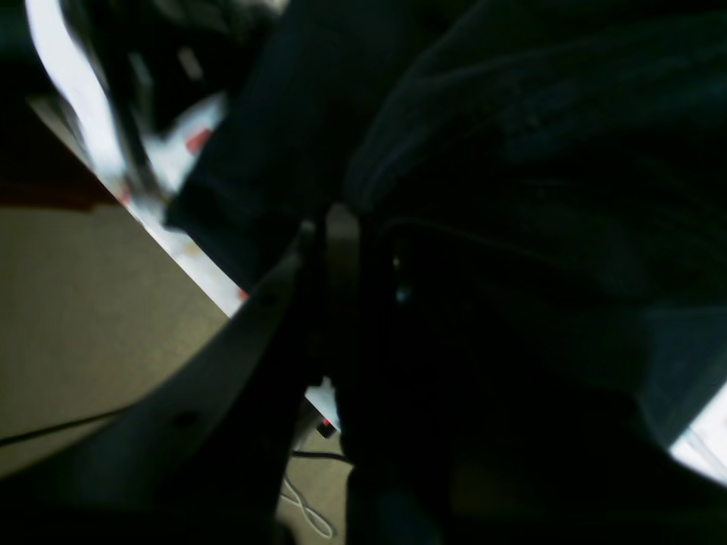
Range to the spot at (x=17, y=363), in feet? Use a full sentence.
Relative to the camera, the spot at (x=17, y=363) sits at a depth of 4 feet.

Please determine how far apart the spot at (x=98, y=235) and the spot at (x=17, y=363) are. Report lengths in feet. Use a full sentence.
In the real scene, the spot at (x=98, y=235) and the spot at (x=17, y=363) are separated by 2 feet, point to point.

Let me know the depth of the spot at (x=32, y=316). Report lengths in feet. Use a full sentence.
In this image, the depth of the spot at (x=32, y=316) is roughly 4 feet.

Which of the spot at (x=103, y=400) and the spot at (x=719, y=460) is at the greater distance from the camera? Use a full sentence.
Of the pair the spot at (x=103, y=400) and the spot at (x=719, y=460), the one farther out is the spot at (x=103, y=400).

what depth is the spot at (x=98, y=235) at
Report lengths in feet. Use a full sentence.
The camera sees the spot at (x=98, y=235) at a depth of 4 feet.

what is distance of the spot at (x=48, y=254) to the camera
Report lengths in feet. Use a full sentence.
The spot at (x=48, y=254) lies at roughly 4 feet from the camera.

